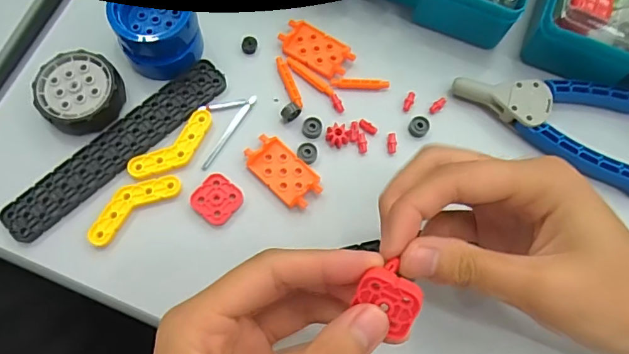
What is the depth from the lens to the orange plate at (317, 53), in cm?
31.0
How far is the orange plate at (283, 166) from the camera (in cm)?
28.2
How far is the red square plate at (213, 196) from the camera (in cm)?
27.6
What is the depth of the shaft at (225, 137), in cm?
29.2
